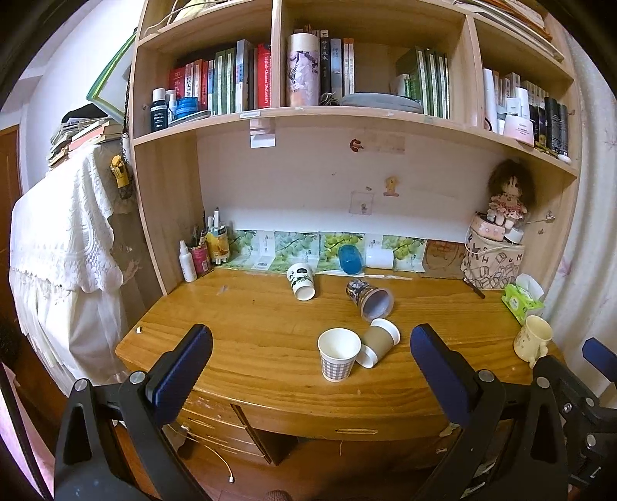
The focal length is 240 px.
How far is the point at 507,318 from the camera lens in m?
0.476

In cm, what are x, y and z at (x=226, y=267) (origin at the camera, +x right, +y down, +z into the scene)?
(-27.9, 3.2, 76.7)

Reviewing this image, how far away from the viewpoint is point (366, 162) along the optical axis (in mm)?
644

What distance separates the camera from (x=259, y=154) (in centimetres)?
67.6

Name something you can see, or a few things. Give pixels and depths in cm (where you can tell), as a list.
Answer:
- blue cup [349, 258]: 71.3 cm
- checked paper cup [338, 357]: 37.1 cm
- dark patterned cup [370, 299]
- wooden desk [250, 327]: 51.5 cm
- bookshelf [309, 116]
- pen holder [203, 250]: 70.2 cm

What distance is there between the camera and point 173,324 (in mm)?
506

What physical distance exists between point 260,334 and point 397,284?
41.6cm

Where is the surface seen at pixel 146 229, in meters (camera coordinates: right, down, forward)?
(-0.426, -0.073, 0.516)

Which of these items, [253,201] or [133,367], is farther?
[253,201]

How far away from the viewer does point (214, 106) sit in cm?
47.9

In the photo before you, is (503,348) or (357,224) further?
(357,224)

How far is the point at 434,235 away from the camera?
2.317 feet

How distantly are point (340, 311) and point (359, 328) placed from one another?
72 mm

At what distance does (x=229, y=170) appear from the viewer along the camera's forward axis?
0.711 metres

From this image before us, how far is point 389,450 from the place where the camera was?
0.734 metres

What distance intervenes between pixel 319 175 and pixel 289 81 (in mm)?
347

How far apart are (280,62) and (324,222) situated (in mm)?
503

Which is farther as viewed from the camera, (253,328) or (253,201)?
(253,201)
